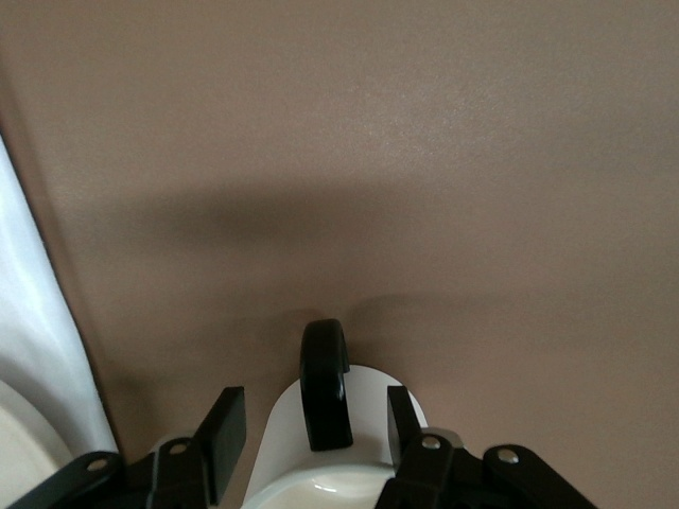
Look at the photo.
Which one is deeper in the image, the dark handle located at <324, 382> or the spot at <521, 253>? The spot at <521, 253>
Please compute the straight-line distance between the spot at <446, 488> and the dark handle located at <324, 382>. About 6.4 cm
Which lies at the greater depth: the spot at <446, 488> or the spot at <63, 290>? The spot at <63, 290>
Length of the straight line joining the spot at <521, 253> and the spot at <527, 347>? About 5.2 cm
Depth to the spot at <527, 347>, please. About 22.0 cm
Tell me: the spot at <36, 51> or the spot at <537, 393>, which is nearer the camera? The spot at <36, 51>
